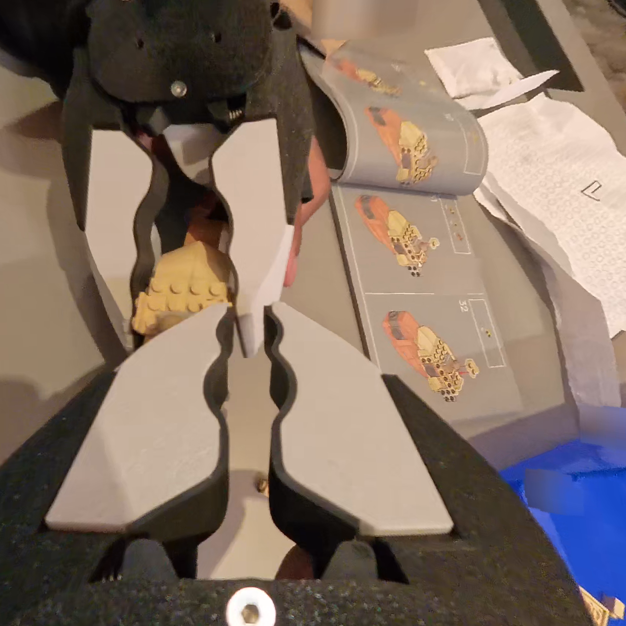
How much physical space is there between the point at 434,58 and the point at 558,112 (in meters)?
0.14

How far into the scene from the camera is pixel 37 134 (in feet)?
0.73

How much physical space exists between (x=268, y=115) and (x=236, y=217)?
1.58 inches

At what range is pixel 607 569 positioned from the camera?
308 mm

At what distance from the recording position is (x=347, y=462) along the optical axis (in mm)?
75

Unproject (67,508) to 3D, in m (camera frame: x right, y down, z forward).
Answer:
(-0.040, 0.032, 0.058)

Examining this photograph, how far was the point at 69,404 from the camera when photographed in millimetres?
77

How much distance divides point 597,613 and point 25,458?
364 millimetres

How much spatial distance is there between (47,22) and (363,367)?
26.2 cm

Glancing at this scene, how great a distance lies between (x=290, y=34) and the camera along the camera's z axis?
0.16 metres

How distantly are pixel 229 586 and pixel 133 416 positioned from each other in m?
0.04

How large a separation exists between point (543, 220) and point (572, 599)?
377 millimetres

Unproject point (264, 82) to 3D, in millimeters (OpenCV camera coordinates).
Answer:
(-21, -87, 158)

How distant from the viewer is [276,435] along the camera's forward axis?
78 millimetres

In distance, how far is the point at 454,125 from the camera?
13.52 inches

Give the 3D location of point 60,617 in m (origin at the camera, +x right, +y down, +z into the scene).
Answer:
(-0.031, 0.037, 0.042)

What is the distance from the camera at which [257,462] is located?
0.714 ft

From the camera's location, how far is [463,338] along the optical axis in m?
0.32
